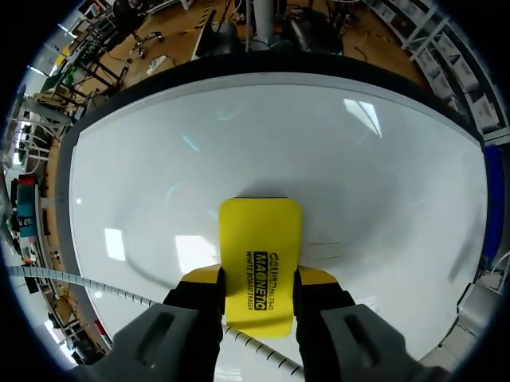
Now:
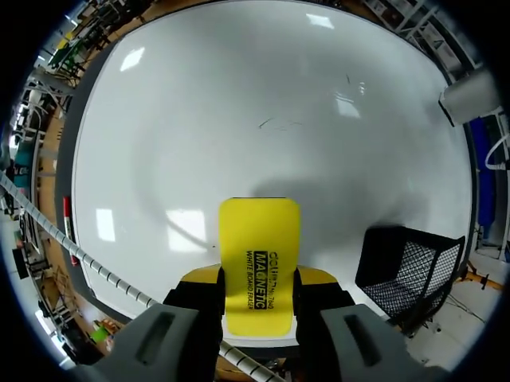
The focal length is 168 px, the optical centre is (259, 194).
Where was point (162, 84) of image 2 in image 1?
hidden
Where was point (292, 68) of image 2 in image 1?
hidden
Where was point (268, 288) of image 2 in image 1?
moved
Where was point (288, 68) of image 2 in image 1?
hidden
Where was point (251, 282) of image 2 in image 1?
moved
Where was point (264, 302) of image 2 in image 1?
moved
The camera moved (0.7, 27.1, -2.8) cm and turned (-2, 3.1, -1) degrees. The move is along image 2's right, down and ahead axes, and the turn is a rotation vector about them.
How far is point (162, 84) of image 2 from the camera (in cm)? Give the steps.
Same point in image 1: hidden, so can't triangulate
Depth by eye ≈ 15.4 cm
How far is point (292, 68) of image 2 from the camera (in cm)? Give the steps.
Same point in image 1: hidden, so can't triangulate
Depth by eye ≈ 15.3 cm
